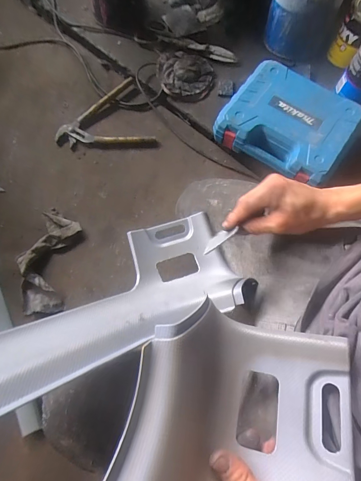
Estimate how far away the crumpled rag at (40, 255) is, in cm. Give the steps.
Edges: (55, 209), (25, 315)
Actual size across the line of sight: about 24.1 cm
Size in pixels = sqrt((55 - 25)^2 + (315 - 209)^2) = 110 px
Focal length: about 280 px
Depth = focal length * actual size / size in pixels = 280 * 24.1 / 110 = 61.3 cm
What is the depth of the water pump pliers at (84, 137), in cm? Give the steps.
Edges: (54, 139), (157, 139)
Actual size across the line of sight: about 26.4 cm
Size in pixels = 157 - 54 = 103 px
Depth = focal length * actual size / size in pixels = 280 * 26.4 / 103 = 71.8 cm
